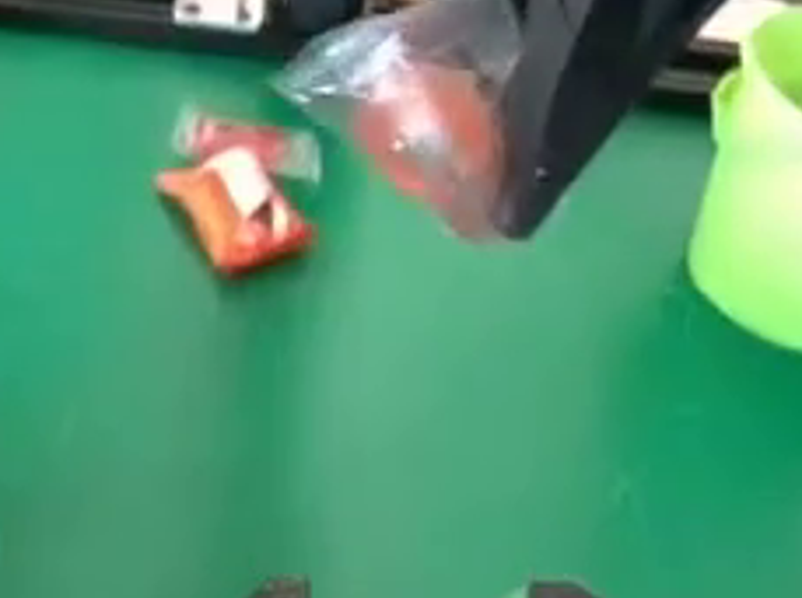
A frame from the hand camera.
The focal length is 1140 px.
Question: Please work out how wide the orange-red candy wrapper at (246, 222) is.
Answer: About 4.7 centimeters.

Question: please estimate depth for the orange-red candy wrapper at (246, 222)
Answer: About 53.1 centimeters.

